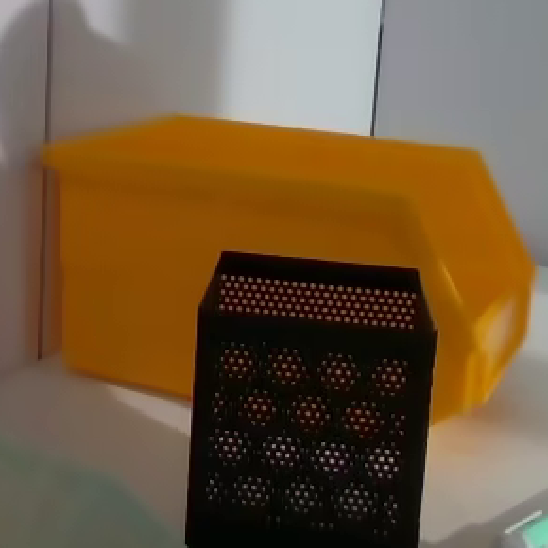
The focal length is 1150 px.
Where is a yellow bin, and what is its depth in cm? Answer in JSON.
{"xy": [165, 195], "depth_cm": 53.2}
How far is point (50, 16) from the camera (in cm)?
57.4
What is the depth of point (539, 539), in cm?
42.1
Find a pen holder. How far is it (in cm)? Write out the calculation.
Position in the image: (316, 352)
Edges: (193, 421), (425, 434)
Apparent size = √((425 − 193)² + (434 − 421)²) = 232 px
Physical size ≈ 7.0 cm
Depth = focal length × physical size / apparent size = 1150 × 7.0 / 232 = 34.7 cm
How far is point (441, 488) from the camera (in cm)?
48.1
